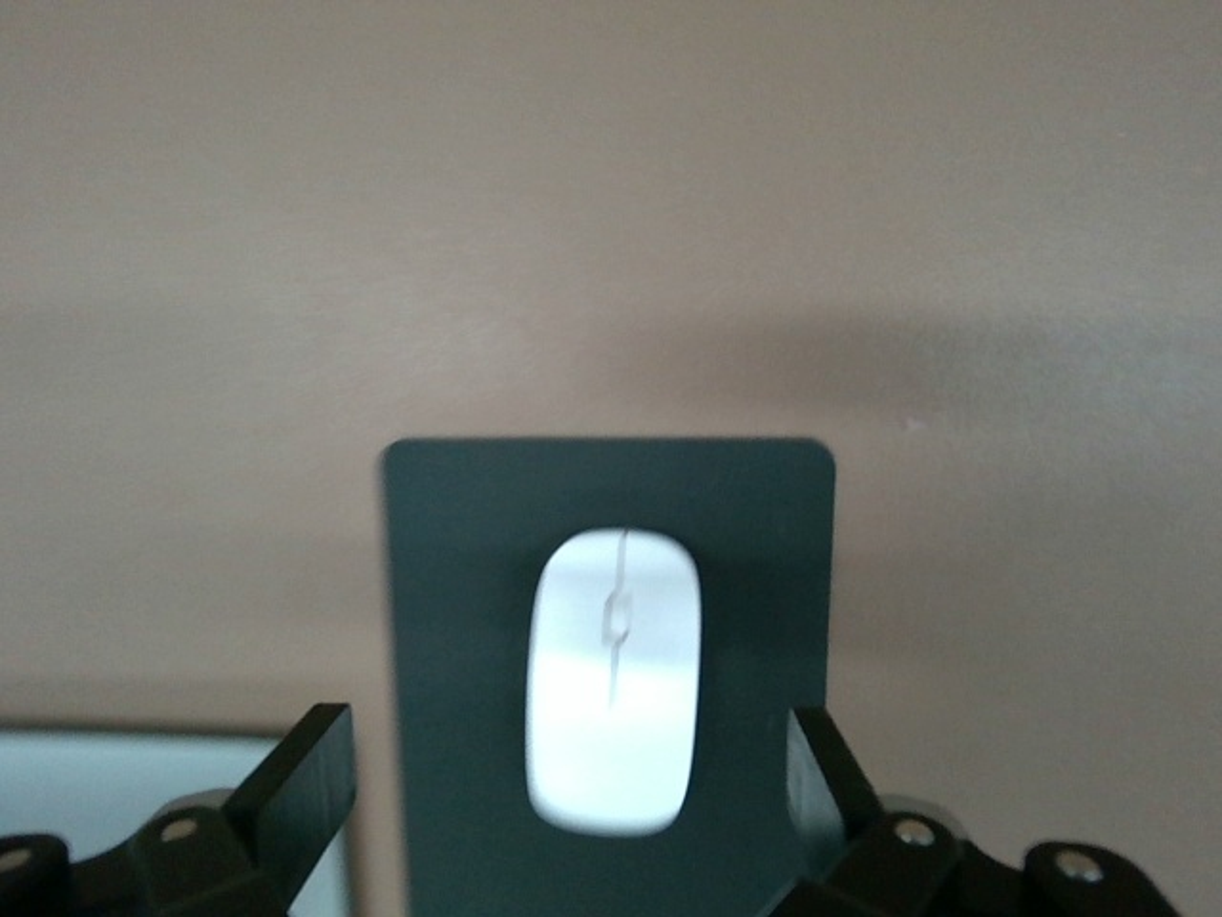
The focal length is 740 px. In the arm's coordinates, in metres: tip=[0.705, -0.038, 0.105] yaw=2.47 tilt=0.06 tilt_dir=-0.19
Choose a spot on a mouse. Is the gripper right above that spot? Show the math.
Mouse: at (615, 681)
Spot straight below the gripper: (600, 615)
Gap right in the picture ≈ 0.005 m
Gap up in the picture ≈ -0.024 m
Picture right, in the arm's axes = (cos(yaw), sin(yaw)) = (cos(2.47), sin(2.47)) = (-0.783, 0.622)
Picture up, in the arm's axes = (-sin(yaw), cos(yaw)) = (-0.622, -0.783)
Move = gap right * picture right + gap up * picture up = 0.005 * (-0.783, 0.622) + (-0.024) * (-0.622, -0.783) = (0.011, 0.022) m
Target = tip + move = (0.705, -0.038) + (0.011, 0.022) = (0.716, -0.016) m
Length of the move = sqrt(0.011^2 + 0.022^2) = 0.025 m
Lined up (within 0.02 m)? 0.025 >= 0.02, so no
